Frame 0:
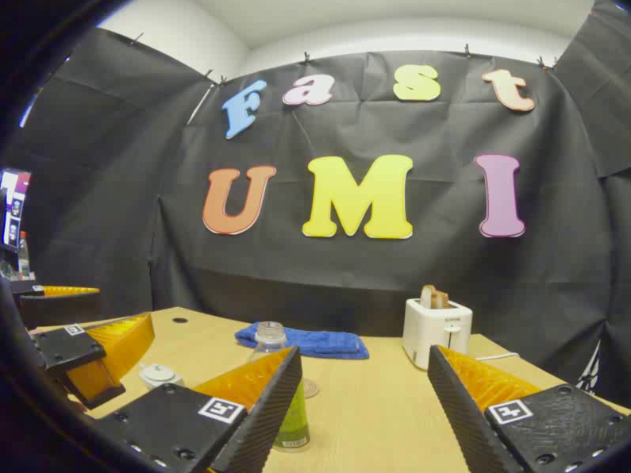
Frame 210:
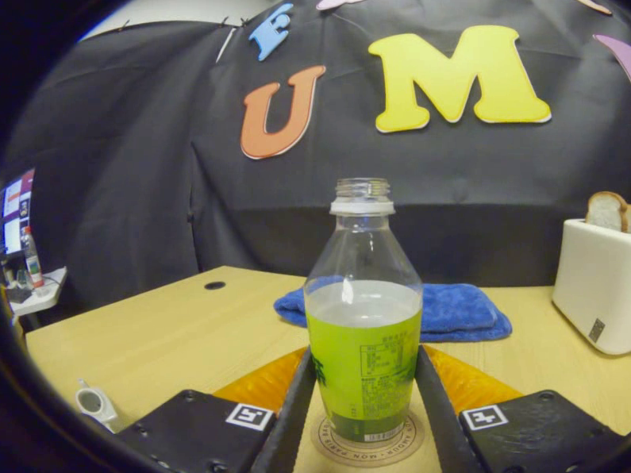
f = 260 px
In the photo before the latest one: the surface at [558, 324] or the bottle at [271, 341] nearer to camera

bottle at [271, 341]

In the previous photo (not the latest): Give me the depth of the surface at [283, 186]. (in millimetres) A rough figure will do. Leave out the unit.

917

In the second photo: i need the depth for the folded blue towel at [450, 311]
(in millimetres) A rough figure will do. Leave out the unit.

314

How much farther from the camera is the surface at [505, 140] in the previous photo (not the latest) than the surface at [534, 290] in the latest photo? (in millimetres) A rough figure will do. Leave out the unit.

312

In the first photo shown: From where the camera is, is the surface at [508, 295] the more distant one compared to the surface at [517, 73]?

no

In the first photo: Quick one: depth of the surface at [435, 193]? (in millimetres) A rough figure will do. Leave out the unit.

732

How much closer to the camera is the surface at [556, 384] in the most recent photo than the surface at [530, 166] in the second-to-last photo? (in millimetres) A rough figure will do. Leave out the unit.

474

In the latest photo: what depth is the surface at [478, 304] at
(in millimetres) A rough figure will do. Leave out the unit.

312

